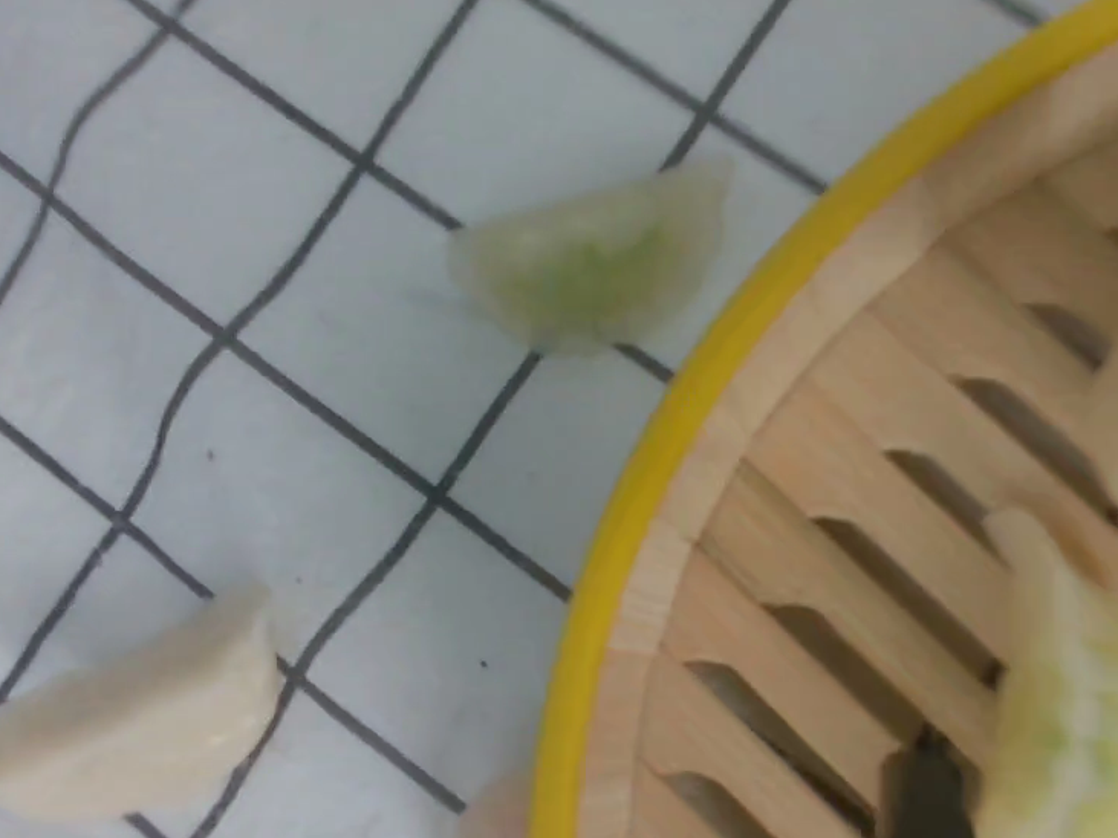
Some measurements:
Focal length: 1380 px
the pale green dumpling at (586, 266) range from camera	22.7 cm
the pale green dumpling at (586, 266) width estimate	2.5 cm
max dimension of the pale green dumpling at (586, 266)	4.3 cm
